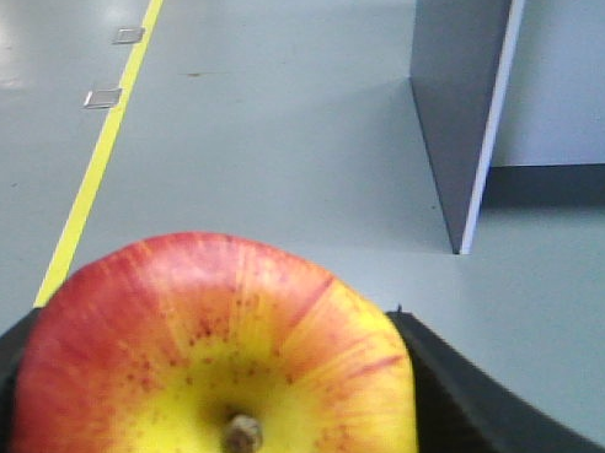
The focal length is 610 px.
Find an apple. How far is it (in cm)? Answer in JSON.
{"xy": [205, 373], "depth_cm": 9.1}
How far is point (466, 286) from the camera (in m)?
1.39
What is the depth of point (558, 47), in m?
1.42
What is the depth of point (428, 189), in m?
1.64
